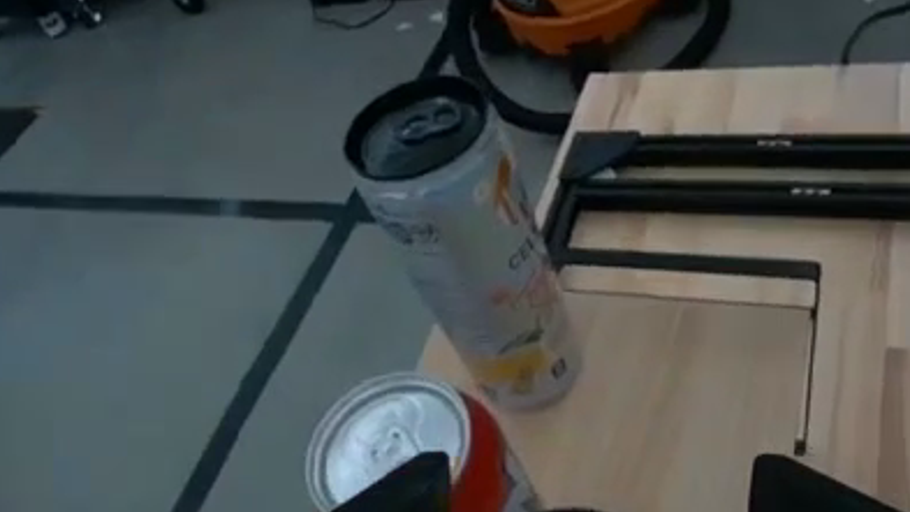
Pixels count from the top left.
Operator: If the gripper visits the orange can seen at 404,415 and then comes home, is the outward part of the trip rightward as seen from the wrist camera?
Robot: no
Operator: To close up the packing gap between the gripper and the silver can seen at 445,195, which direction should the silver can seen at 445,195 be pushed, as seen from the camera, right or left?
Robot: right
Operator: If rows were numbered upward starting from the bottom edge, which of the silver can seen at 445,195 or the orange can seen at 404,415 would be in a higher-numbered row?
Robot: the silver can
